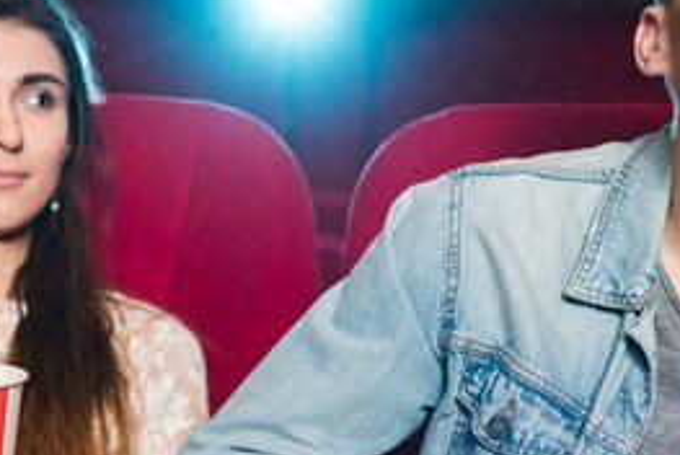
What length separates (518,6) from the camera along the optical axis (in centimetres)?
637

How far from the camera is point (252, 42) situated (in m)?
4.73

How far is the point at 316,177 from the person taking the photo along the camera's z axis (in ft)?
13.9

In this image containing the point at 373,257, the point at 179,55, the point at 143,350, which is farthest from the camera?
the point at 179,55

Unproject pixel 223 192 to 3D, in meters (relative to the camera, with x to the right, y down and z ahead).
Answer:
(-0.11, -0.03, 1.76)

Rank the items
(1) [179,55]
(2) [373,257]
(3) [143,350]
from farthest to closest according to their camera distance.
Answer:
(1) [179,55], (3) [143,350], (2) [373,257]

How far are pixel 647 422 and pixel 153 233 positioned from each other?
0.59 metres

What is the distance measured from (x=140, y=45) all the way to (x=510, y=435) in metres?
3.49

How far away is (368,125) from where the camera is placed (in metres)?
4.60

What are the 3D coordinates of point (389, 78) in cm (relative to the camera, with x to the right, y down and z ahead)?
(12, -37, 477)

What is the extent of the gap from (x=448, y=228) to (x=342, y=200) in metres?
1.83

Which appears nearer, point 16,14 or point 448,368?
point 448,368

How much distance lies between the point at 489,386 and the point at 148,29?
11.8 ft

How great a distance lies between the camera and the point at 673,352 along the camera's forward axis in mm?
1392

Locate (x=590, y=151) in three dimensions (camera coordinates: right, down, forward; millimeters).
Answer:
(201, -61, 1507)

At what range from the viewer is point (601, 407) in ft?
4.52

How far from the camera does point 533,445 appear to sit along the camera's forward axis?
1.39 m

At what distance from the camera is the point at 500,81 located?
15.3 feet

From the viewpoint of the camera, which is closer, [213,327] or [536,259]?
[536,259]

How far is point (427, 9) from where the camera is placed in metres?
5.44

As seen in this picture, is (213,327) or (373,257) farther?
(213,327)

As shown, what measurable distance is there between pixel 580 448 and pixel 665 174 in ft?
0.76

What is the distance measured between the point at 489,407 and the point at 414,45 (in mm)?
3570
